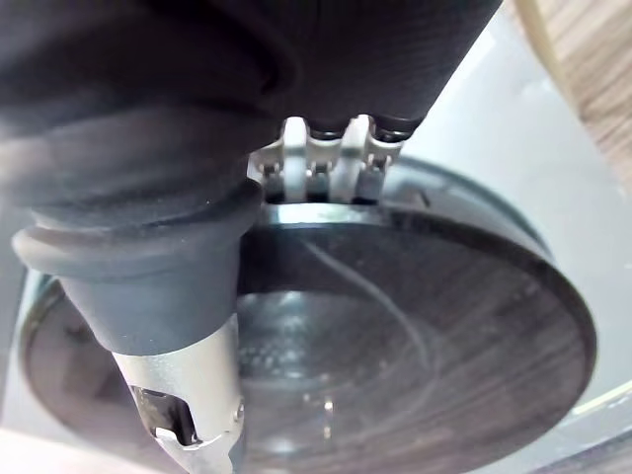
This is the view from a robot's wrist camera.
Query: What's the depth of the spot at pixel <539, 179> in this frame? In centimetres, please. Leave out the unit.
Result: 15
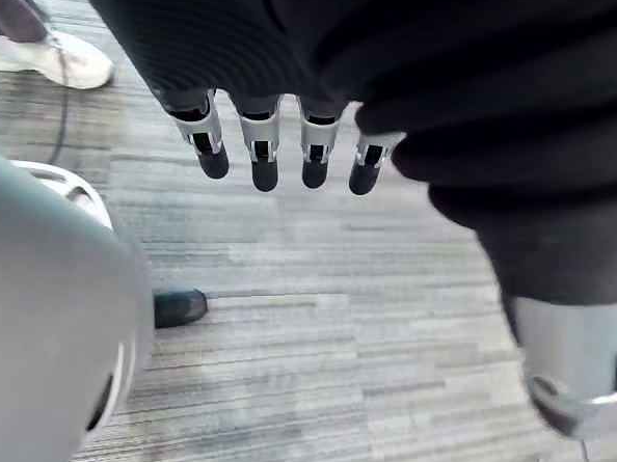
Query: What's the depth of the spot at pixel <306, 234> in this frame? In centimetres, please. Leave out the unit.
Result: 67
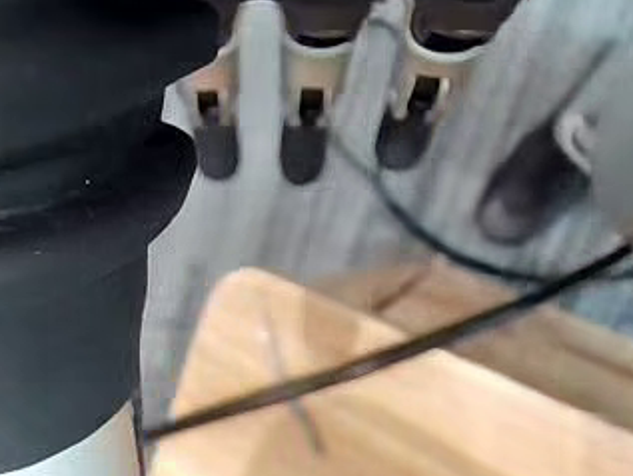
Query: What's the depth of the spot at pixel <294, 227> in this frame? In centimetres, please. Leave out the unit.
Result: 65
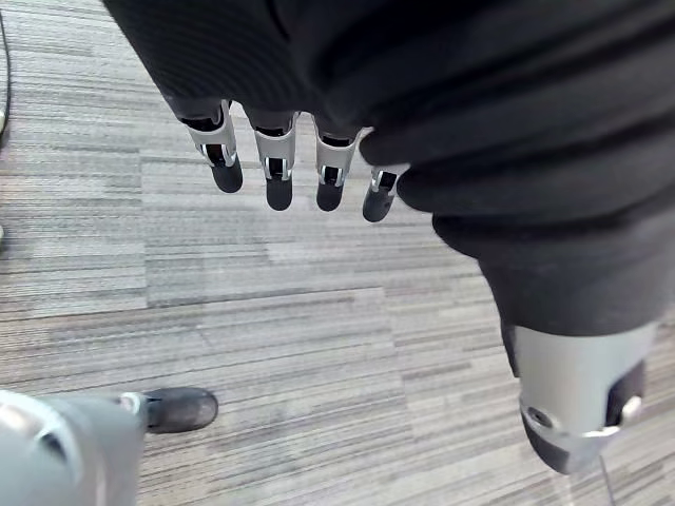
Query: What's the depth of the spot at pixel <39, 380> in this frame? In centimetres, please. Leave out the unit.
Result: 46
